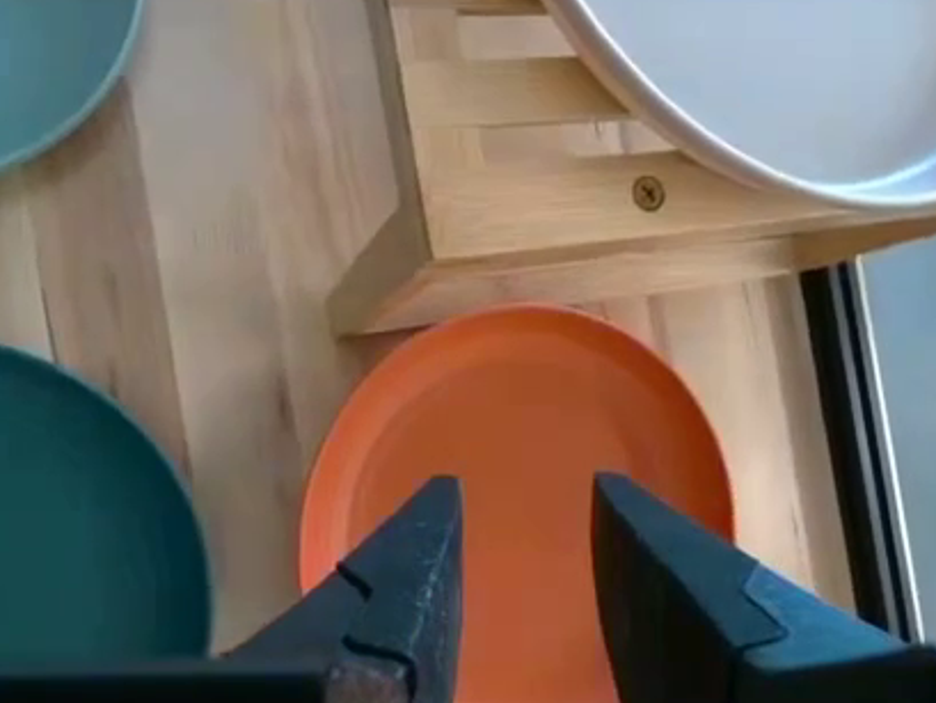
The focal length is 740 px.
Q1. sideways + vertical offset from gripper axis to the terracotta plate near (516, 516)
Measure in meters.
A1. 0.013 meters right; 0.119 meters down.

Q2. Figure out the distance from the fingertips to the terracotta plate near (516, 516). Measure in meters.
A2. 0.228 meters.

